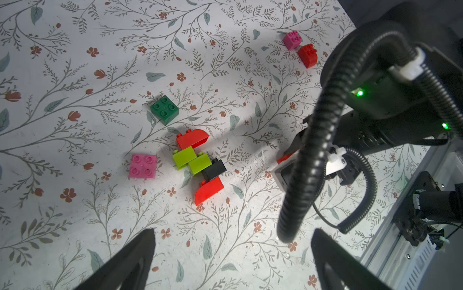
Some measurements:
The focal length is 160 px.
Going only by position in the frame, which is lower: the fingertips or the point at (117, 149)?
the fingertips

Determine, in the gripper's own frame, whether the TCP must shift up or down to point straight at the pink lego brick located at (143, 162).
down

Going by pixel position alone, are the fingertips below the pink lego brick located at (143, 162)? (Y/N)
Y

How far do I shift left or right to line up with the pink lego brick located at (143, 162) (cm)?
12.5 to the left

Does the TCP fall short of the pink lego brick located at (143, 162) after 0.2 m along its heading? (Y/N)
N

